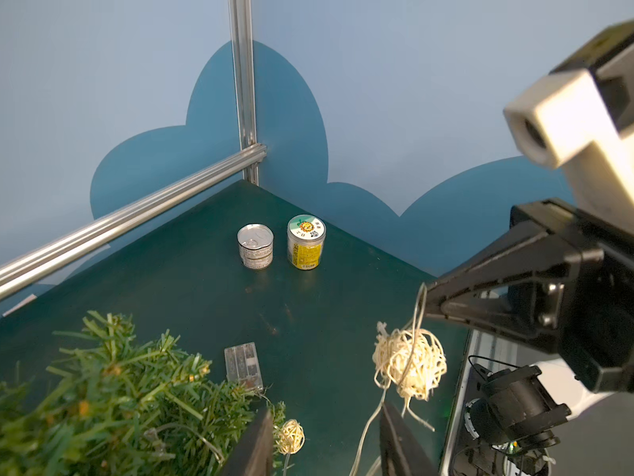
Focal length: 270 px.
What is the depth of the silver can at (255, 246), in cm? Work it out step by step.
Real size ≈ 6.8 cm
Endpoints: (239, 246), (272, 246)
Apparent size = 272 − 239 = 33 px
Distance from the camera = focal length × real size ÷ apparent size = 270 × 6.8 ÷ 33 = 55.6 cm
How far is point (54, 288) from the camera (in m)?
0.474
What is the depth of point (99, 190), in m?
0.503
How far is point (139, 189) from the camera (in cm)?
56.9
